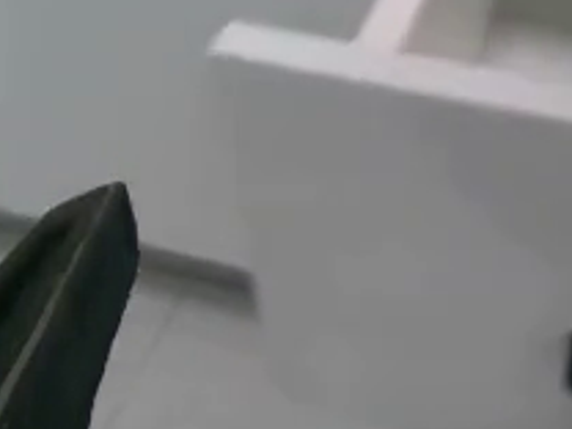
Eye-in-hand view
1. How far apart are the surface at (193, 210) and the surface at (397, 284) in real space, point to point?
42.3 cm
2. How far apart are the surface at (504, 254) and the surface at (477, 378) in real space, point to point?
8.4 cm
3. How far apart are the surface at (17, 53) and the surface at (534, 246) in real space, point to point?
48.4 cm
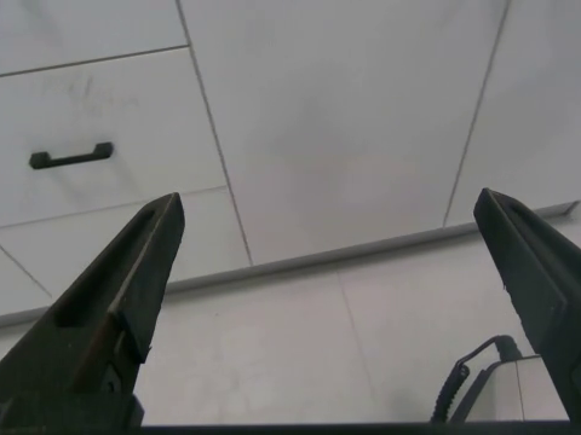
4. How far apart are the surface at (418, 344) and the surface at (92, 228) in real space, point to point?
59.3 cm
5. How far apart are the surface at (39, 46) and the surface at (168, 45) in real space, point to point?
13.0 cm
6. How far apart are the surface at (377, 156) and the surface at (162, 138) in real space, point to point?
31.3 cm
